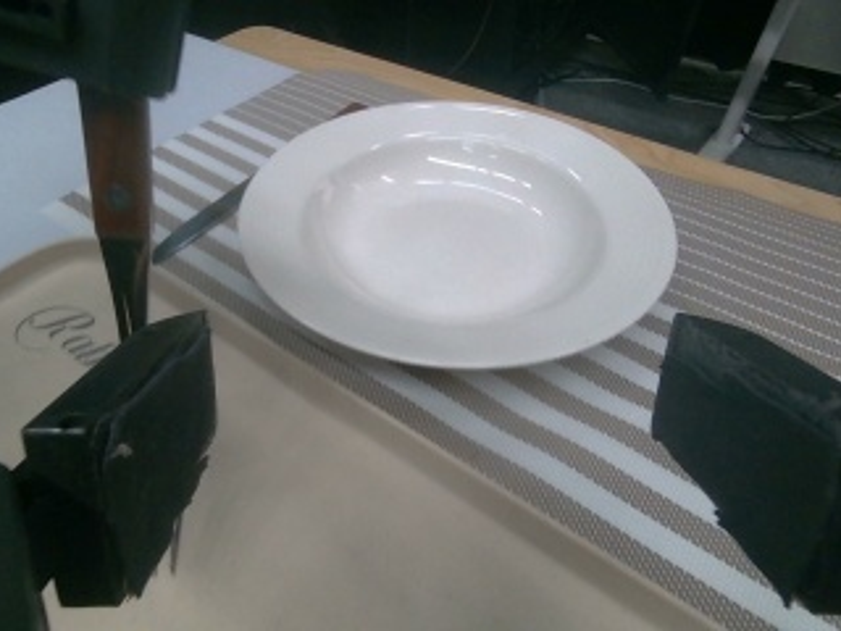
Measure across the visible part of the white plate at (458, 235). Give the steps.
Physical span ≈ 20.4 cm
Edge pixels: (240, 235), (674, 235)
Span in the image = 674 − 240 = 434 px
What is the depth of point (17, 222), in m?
0.34
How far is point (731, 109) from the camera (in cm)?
144.8
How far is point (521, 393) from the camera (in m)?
0.25
